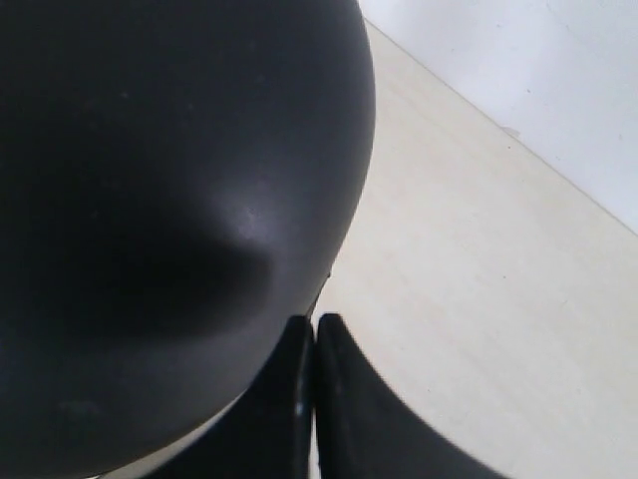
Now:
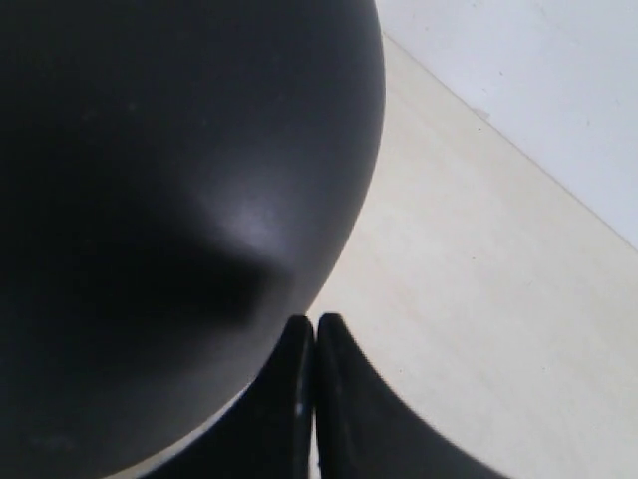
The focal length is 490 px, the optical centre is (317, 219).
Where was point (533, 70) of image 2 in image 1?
[561, 86]
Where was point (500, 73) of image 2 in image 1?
[527, 90]
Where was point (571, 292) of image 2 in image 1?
[609, 313]
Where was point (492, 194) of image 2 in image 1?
[523, 211]
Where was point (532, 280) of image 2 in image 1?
[567, 300]
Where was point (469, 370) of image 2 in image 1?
[500, 392]
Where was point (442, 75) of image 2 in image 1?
[469, 94]
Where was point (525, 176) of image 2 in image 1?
[558, 193]
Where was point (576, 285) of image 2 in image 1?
[614, 305]
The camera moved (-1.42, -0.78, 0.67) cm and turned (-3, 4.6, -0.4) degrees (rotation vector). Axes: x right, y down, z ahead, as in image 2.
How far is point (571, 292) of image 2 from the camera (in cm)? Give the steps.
Same point in image 1: (609, 313)
Lens distortion: small
Without the rotation = (609, 313) rotated by (3, -4.6, 0.4) degrees = (555, 285)
Disparity in x = 555 - 571 = -16 px
Pixels from centre = 555 - 317 = 238 px
Depth = (focal length · move right - pixels from centre · move ahead) / disparity = (490 · (-1.42) - 238 · 0.67) / (-16) = (-695.8 - 159.46) / (-16) = -855.26 / (-16) = 53.5 cm
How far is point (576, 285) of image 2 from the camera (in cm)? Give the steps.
Same point in image 1: (614, 305)
Lens distortion: small
Without the rotation = (614, 305) rotated by (3, -4.6, 0.4) degrees = (560, 277)
Disparity in x = 560 - 576 = -16 px
Pixels from centre = 560 - 317 = 243 px
Depth = (focal length · move right - pixels from centre · move ahead) / disparity = (490 · (-1.42) - 243 · 0.67) / (-16) = (-695.8 - 162.81) / (-16) = -858.61 / (-16) = 53.7 cm
